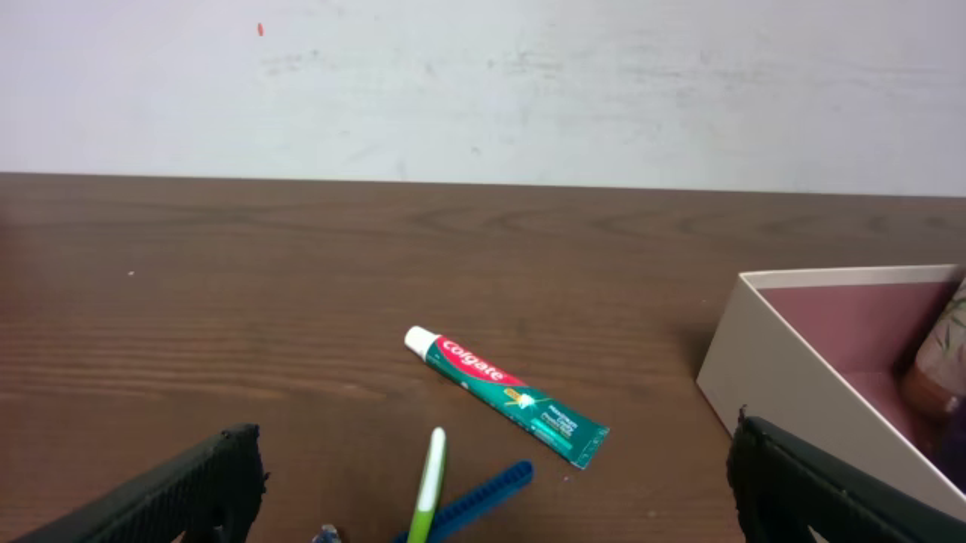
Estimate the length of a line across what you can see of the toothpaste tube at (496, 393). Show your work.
Actual size ≈ 14.2 cm
Endpoints: (405, 342), (594, 449)
Size in the image = sqrt((594 - 405)^2 + (449 - 342)^2) = 217 px
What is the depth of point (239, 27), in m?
0.499
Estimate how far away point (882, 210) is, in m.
0.604
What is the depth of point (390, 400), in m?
0.312
